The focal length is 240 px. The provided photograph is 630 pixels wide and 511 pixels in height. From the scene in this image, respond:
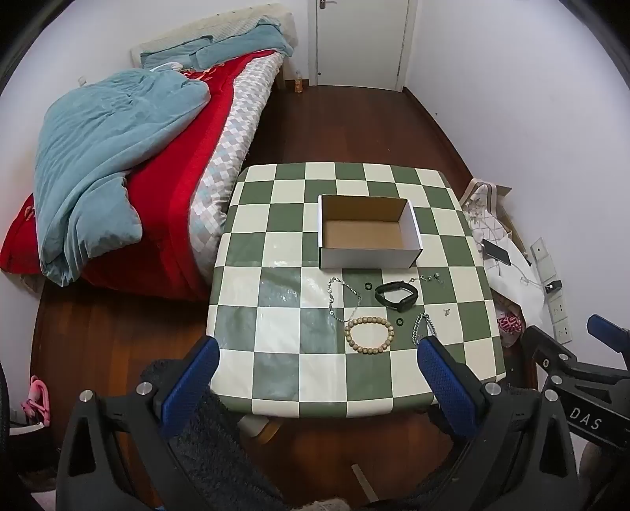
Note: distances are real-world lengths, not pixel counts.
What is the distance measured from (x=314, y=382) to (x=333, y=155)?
1261 mm

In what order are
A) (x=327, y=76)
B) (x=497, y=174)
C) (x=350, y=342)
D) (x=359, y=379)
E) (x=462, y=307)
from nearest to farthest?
(x=359, y=379)
(x=350, y=342)
(x=462, y=307)
(x=497, y=174)
(x=327, y=76)

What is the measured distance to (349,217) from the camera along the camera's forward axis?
0.50 meters

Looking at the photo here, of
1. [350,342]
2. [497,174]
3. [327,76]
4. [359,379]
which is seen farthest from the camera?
[327,76]

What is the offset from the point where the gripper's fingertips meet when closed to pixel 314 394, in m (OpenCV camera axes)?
(-0.003, 0.167, 0.215)

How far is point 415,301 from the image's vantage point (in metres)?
0.41

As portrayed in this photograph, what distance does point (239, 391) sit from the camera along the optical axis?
13.50 inches

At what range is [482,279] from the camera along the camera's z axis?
1.447 ft

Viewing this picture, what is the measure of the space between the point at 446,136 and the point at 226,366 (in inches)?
71.69

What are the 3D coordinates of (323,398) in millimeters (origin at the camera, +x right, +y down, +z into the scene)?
(10, 209, 342)

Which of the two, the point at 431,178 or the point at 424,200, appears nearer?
the point at 424,200

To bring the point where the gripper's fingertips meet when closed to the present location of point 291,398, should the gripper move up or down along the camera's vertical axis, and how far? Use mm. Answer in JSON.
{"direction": "down", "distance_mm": 175}

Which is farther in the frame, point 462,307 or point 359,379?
point 462,307

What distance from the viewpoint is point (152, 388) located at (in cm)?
6.3

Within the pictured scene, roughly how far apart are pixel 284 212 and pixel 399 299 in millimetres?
301

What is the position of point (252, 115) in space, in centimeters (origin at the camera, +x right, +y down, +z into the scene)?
(-25.0, -58.7, 78.0)

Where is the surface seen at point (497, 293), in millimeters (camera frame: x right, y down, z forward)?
(646, 95, 686)

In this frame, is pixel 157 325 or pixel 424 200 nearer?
pixel 424 200

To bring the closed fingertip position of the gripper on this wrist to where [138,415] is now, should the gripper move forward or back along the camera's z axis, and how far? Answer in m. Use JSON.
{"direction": "back", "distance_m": 0.082}

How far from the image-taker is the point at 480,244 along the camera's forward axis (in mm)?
771

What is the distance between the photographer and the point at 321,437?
650mm

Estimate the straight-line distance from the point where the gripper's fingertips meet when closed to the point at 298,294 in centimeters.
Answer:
29.9

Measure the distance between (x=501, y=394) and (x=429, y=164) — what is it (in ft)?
5.13

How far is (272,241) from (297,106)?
67.01 inches

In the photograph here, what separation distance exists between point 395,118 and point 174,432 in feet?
6.76

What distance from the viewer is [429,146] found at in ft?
4.62

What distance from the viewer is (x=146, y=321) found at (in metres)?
0.83
